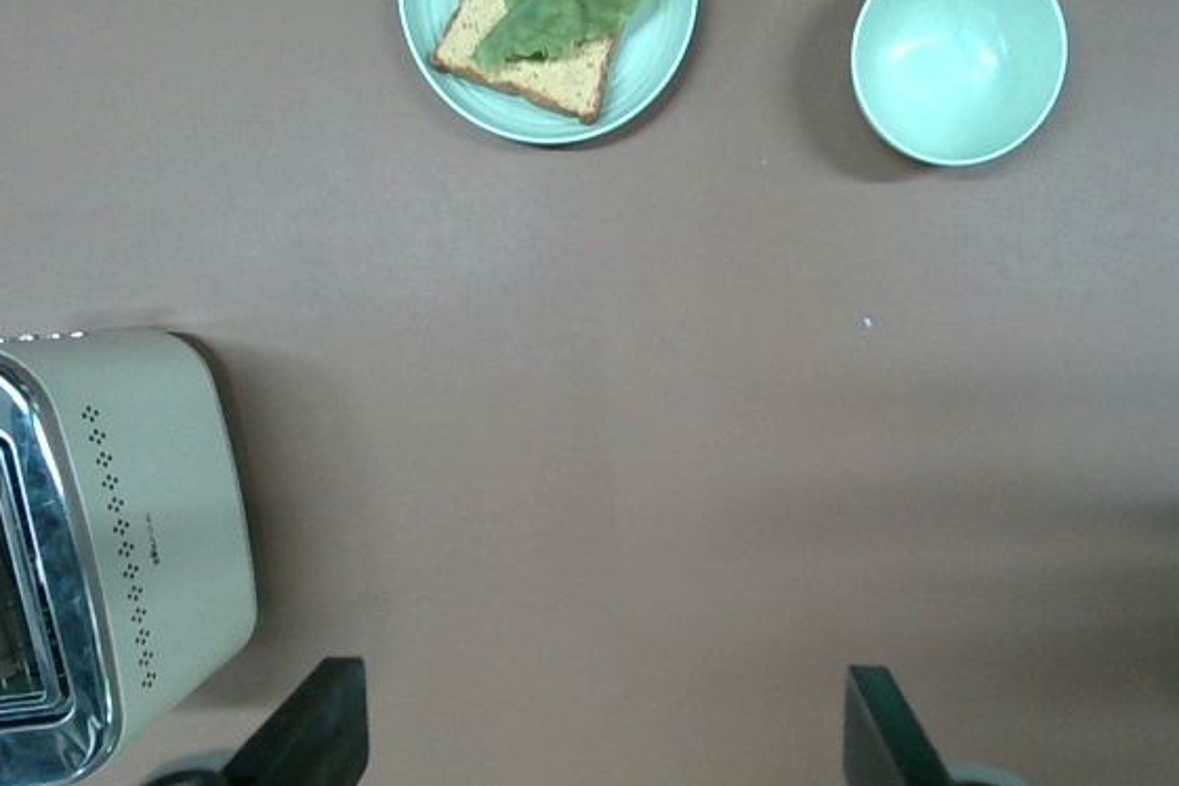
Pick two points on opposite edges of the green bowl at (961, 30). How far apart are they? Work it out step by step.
Actual size ~ 13.5 cm
Edges: (852, 53), (1066, 53)
Apparent size = 1066 - 852 = 214 px
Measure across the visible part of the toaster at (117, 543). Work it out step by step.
Actual size ~ 25.4 cm
Edges: (117, 331), (117, 747)
Apparent size = 747 - 331 = 416 px
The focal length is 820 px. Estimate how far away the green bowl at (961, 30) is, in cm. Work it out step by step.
Depth = focal length * actual size / apparent size = 820 * 13.5 / 214 = 51.7 cm
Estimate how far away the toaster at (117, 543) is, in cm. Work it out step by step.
Depth = focal length * actual size / apparent size = 820 * 25.4 / 416 = 50.1 cm
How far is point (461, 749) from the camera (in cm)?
62.9
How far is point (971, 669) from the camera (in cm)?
61.5
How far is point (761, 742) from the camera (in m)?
0.626
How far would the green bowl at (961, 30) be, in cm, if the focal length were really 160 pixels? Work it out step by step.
Depth = focal length * actual size / apparent size = 160 * 13.5 / 214 = 10.1 cm
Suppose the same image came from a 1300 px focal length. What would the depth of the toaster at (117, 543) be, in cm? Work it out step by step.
Depth = focal length * actual size / apparent size = 1300 * 25.4 / 416 = 79.4 cm
